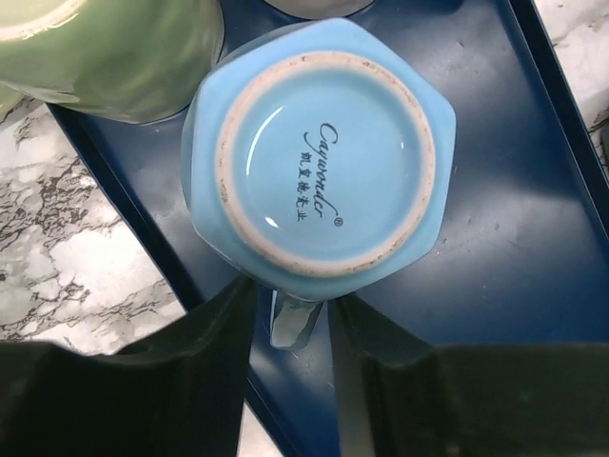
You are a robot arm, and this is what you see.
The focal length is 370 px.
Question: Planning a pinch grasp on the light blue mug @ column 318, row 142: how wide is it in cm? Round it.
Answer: 6

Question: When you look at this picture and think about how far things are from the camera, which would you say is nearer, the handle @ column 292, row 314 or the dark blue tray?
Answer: handle

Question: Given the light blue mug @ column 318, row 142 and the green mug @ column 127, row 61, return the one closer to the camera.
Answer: light blue mug

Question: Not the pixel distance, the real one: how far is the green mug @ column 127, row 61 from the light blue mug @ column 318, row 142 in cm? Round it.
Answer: 7

